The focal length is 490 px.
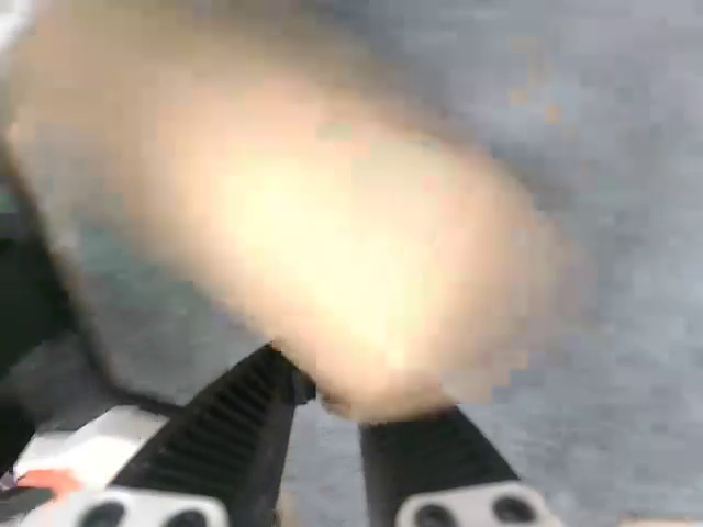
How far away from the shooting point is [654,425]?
189mm

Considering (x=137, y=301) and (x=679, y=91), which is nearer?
(x=679, y=91)

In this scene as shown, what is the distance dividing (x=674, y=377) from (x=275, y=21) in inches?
6.91

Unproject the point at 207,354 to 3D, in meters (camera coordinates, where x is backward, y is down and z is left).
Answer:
(-0.184, 0.033, 0.057)

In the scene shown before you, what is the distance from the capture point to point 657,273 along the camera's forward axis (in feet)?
0.516

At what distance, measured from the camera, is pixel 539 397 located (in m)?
0.185

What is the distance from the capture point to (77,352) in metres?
0.188

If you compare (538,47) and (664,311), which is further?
(664,311)

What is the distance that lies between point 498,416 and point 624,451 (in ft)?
0.178

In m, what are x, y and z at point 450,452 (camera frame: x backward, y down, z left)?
(-0.089, 0.034, -0.016)

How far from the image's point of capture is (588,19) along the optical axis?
0.401 feet

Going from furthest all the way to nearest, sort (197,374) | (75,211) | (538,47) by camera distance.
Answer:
(197,374) > (75,211) > (538,47)

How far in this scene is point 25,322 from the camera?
0.181 metres

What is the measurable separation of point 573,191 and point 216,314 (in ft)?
0.403

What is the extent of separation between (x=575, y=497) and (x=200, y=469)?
0.184 m

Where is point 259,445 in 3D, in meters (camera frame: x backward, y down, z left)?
(-0.093, 0.034, 0.019)

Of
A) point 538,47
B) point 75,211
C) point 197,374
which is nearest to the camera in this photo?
point 538,47

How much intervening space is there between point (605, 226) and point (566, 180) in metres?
0.021

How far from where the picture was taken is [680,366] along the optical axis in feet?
0.573

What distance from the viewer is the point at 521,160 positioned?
0.464ft

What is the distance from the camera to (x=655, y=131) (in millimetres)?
135

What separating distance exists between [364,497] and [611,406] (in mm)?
110

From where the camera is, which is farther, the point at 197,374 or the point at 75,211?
the point at 197,374
